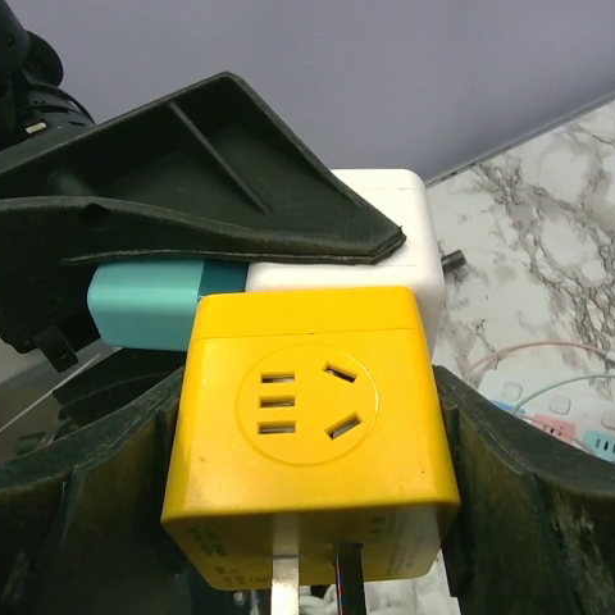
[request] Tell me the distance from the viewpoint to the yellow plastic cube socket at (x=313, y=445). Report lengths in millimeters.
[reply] 102 mm.
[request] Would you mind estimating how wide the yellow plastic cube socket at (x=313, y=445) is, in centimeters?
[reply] 5.6 cm.
